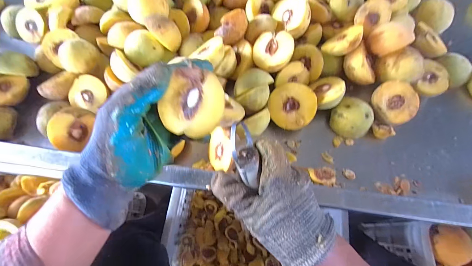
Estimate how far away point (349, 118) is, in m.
0.368
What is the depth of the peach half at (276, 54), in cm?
38.7
